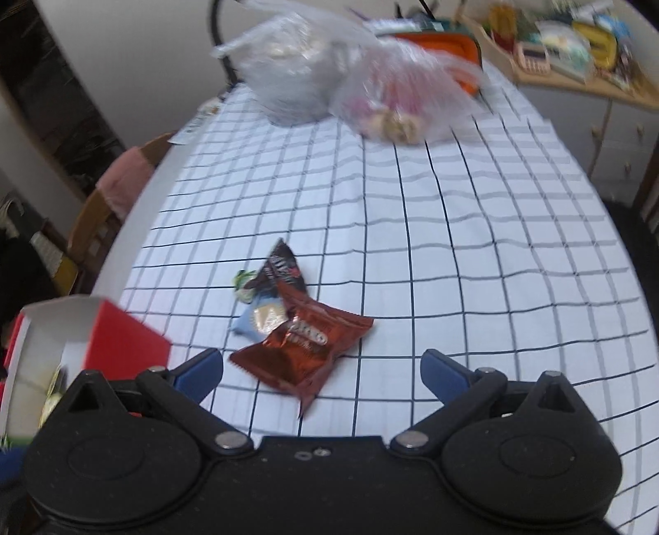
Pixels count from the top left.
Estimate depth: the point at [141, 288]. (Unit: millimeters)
390 mm
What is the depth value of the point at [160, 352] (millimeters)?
302 mm
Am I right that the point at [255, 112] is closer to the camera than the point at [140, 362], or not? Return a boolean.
false
